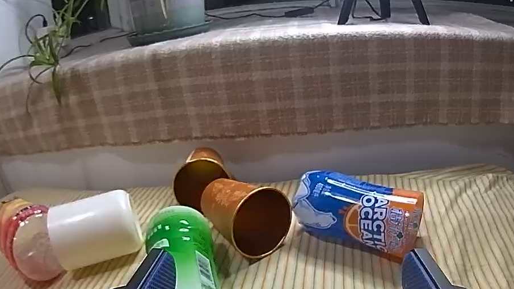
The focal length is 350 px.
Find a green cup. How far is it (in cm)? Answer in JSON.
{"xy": [189, 269], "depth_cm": 24.9}
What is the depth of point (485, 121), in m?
0.426
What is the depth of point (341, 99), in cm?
42.9
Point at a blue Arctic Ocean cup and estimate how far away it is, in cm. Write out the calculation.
Position in the image: (363, 215)
Opposite edges: (293, 197), (419, 230)
Size in the image = √((419 − 293)² + (230 − 197)²) = 130 px
True size ≈ 12.3 cm
Distance = focal length × true size / size in the image = 350 × 12.3 / 130 = 33.1 cm
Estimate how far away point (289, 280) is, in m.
0.306
